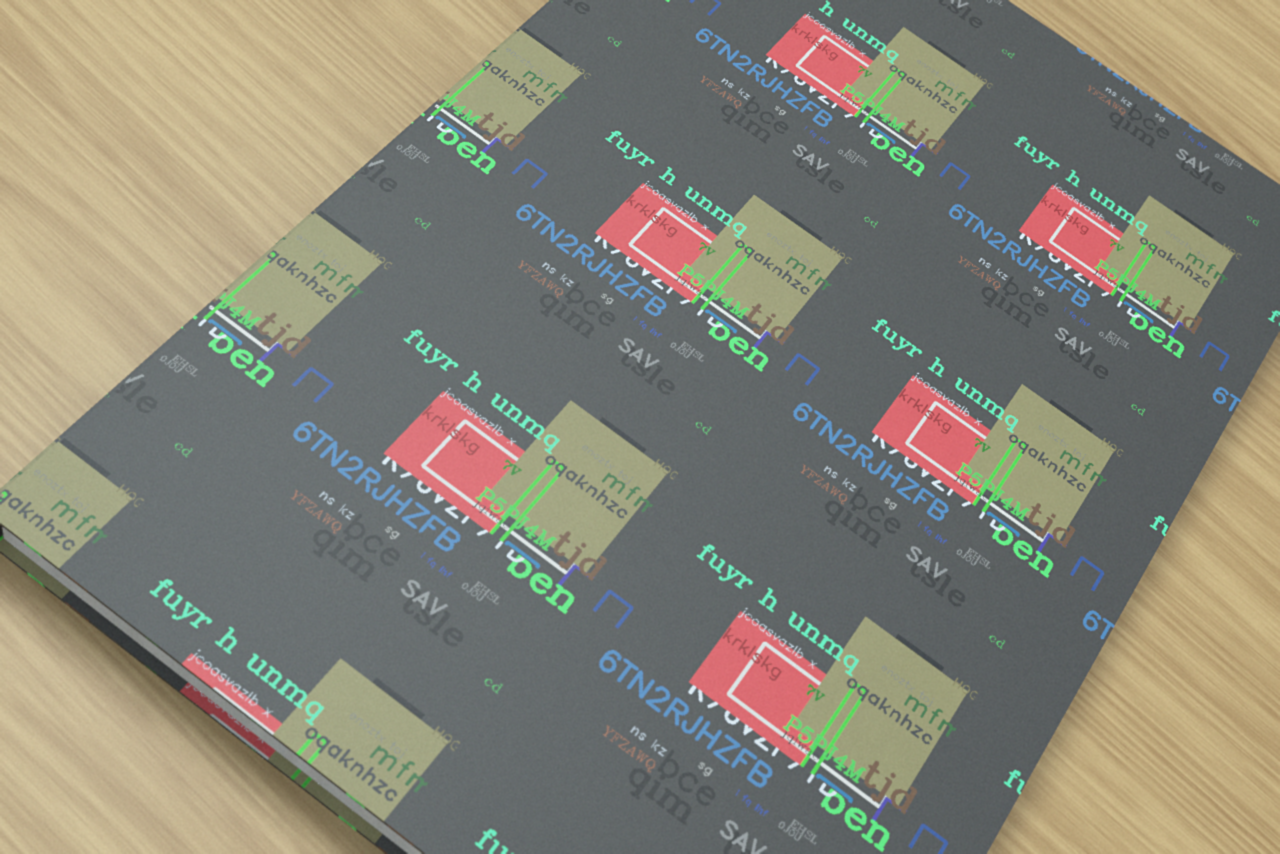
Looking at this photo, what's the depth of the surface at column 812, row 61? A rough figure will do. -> 366 mm
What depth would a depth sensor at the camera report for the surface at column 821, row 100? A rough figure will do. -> 361 mm
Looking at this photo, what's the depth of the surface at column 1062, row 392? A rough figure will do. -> 338 mm
